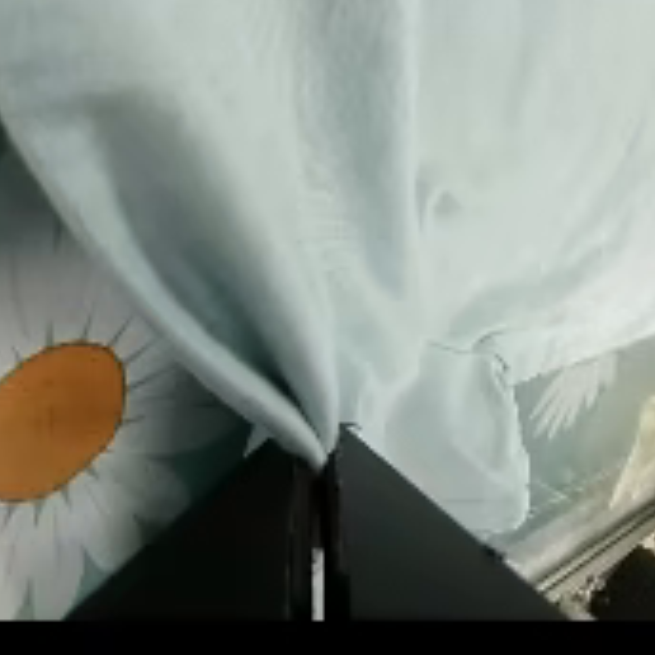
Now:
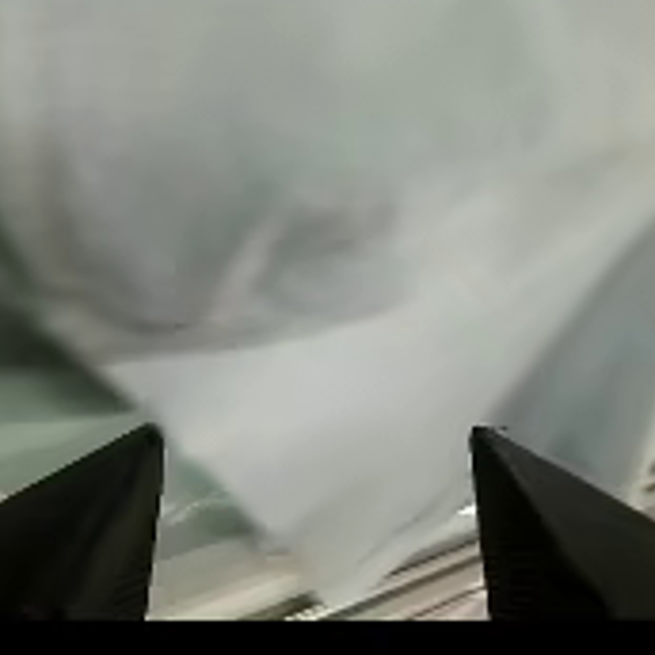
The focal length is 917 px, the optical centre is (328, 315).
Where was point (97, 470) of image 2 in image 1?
on the gripper
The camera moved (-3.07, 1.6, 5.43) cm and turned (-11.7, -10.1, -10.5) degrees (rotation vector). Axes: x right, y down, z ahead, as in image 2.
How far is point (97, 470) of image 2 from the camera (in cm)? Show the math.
In image 1: it moves with the camera, so can't triangulate
Estimated depth ≈ 9.7 cm
